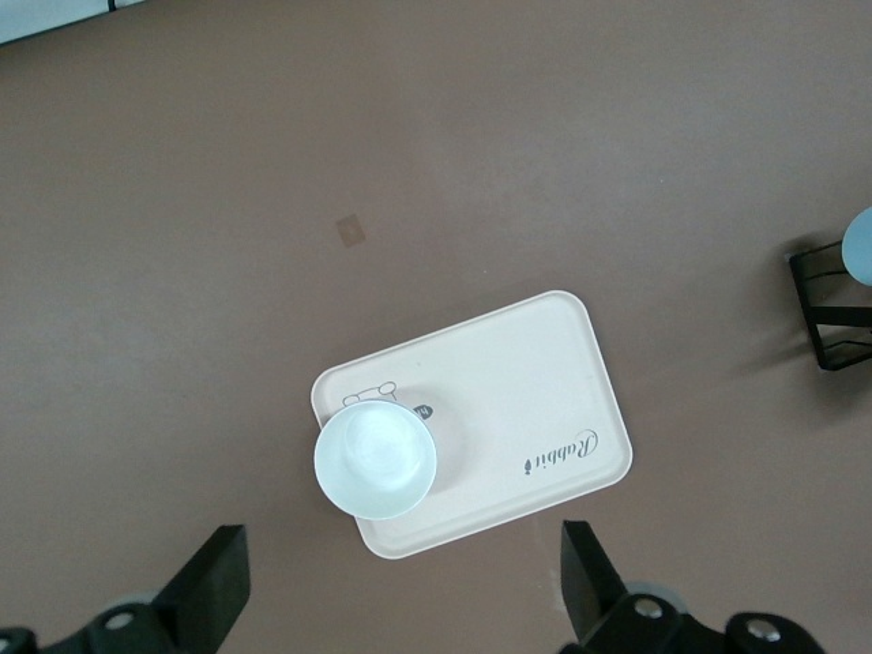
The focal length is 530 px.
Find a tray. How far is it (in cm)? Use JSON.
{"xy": [510, 388], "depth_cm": 56.3}
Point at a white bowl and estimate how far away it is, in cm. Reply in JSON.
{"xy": [374, 450], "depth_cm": 55.1}
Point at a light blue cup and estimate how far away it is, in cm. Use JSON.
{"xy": [852, 239], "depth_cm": 47.9}
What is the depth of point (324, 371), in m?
0.559
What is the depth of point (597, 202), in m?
0.552
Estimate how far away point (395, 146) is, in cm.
54.7
